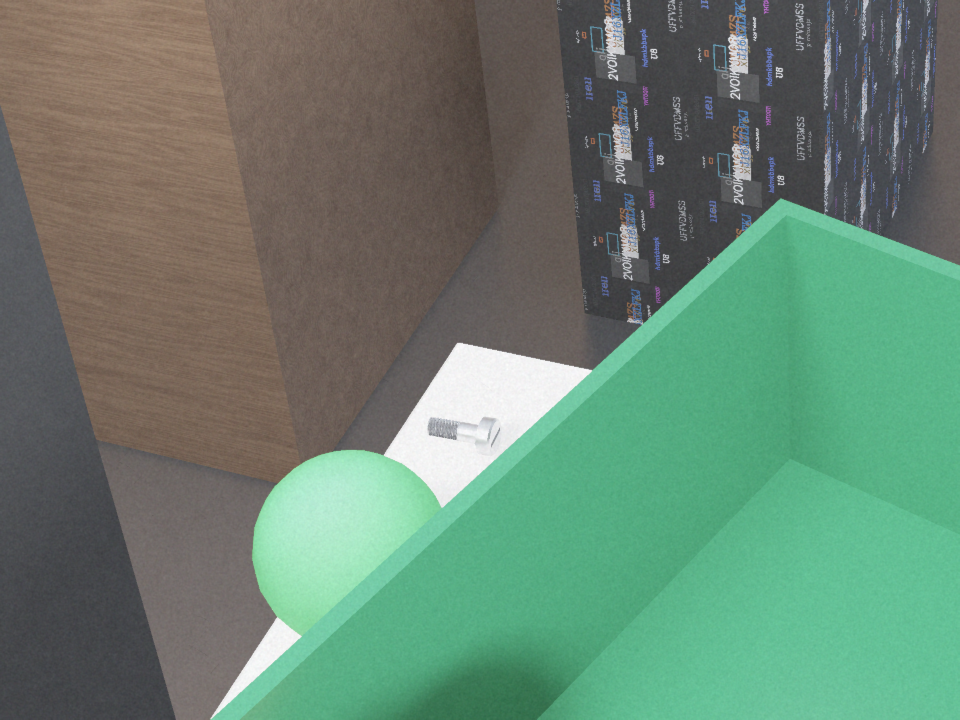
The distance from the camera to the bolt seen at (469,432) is 88.1 cm.
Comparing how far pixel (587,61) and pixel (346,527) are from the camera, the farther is pixel (587,61).
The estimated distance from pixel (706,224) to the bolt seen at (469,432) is 139.3 cm.
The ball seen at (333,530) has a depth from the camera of 76.8 cm.
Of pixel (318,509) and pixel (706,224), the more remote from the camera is pixel (706,224).
